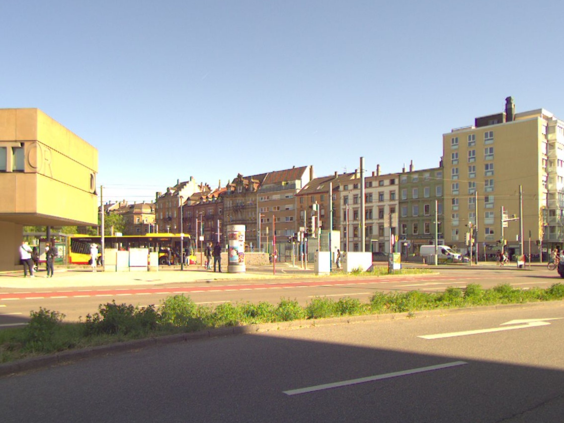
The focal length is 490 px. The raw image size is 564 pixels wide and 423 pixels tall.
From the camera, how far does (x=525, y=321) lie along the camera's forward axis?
1013 centimetres

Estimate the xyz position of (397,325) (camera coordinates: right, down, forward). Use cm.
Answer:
(208, 201, 917)

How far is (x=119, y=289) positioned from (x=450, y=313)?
10.2 metres

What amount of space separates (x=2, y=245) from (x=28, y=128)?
731 cm

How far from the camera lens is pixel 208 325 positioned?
7.69 meters

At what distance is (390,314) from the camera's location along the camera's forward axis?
10.4 meters

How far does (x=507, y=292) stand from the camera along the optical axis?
14882mm

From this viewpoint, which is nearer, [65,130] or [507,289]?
[507,289]

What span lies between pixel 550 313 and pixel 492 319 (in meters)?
2.02

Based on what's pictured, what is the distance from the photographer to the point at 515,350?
23.9 feet

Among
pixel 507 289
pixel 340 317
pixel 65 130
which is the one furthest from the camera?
pixel 65 130

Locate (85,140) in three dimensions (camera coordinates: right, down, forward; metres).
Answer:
(-11.85, -4.11, 28.62)

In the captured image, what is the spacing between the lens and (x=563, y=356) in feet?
23.2

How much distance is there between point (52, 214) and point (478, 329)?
70.4 ft

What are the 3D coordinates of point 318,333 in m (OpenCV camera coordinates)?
(0.58, 1.93, 8.06)

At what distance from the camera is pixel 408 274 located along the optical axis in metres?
25.9

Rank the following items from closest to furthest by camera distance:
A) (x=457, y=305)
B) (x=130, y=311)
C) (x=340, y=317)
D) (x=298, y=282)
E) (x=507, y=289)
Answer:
(x=130, y=311) < (x=340, y=317) < (x=457, y=305) < (x=507, y=289) < (x=298, y=282)

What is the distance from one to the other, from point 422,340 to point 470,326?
180 centimetres

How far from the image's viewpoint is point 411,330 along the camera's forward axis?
8.60 m

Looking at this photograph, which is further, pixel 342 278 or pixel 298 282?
pixel 342 278

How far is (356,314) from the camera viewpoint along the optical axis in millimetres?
9860

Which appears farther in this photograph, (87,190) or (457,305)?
(87,190)

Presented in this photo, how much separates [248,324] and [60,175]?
65.6 feet
